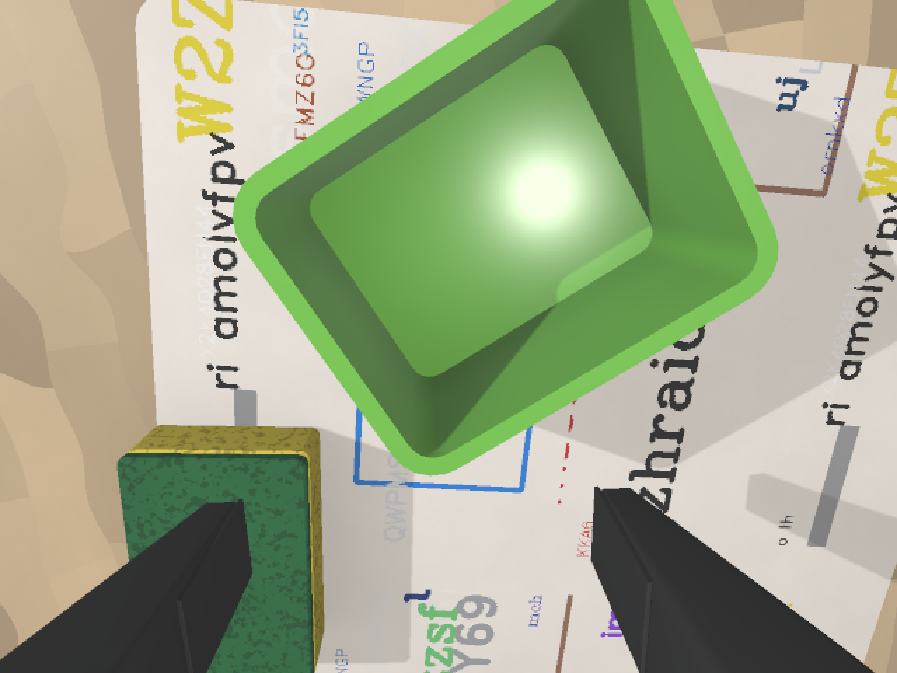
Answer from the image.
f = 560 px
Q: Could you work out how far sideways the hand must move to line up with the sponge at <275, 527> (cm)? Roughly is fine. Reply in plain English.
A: In the left-right direction, the sponge at <275, 527> is displaced from the claw by 6 centimetres to the left.
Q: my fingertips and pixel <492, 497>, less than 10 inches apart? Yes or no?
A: yes
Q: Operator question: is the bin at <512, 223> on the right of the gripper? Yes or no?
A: yes
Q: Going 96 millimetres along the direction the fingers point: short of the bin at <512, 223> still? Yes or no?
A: yes
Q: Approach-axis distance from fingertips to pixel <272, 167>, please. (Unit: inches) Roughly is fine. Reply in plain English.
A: Along the gripper's pointing direction, pixel <272, 167> lies ahead of the fingertips by 2 inches.
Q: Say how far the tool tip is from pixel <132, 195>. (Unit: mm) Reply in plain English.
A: From the fingertips, the distance to pixel <132, 195> comes to 192 millimetres.
